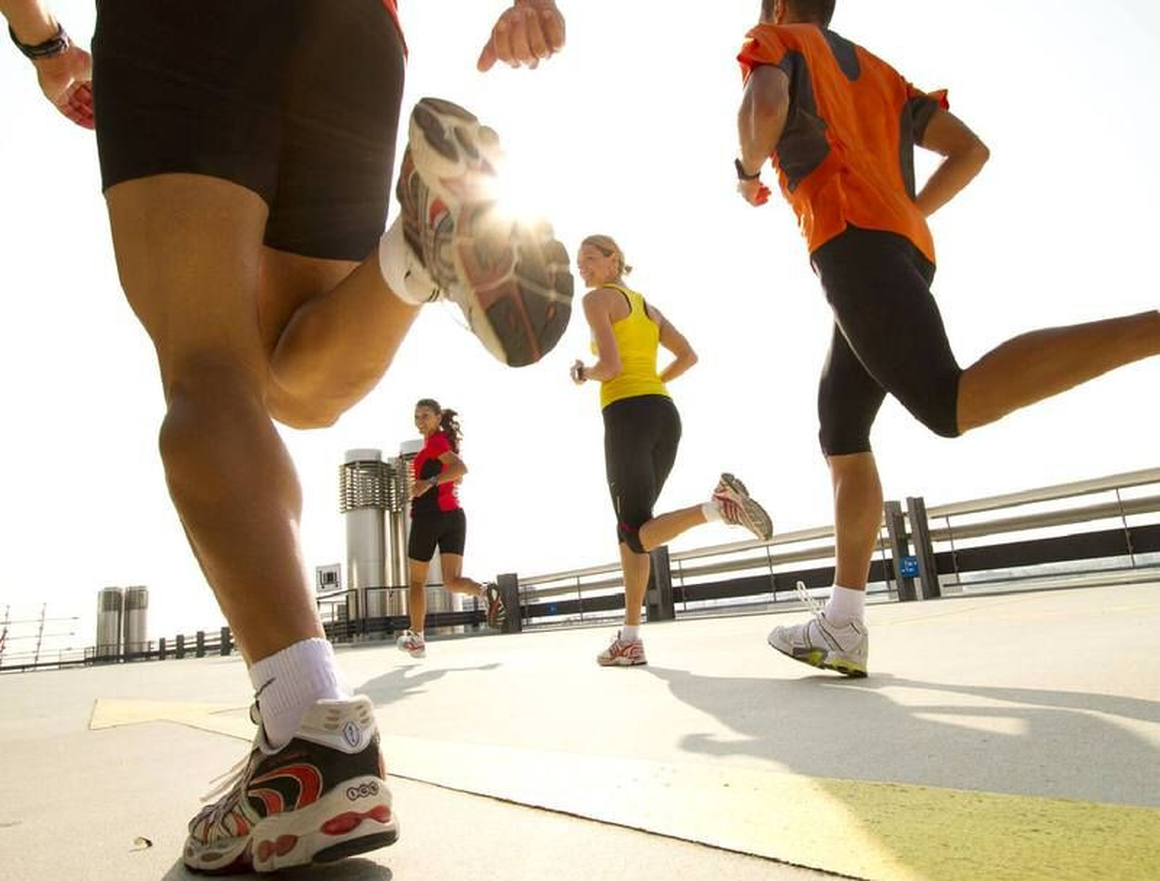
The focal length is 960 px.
How do the runner in black shorts at (641,429) and point (856,235) compare, which is closer to the camera?
point (856,235)
What's the camera depth reading for point (964,415) (feet)? Just the number.
6.2
How far is point (229,249) away from the runner in black shorts at (641,429) (feet)? Just the number.
7.4
Estimate how far from the lens point (229,249) is. Report lengths in feet. Just the number.
4.3
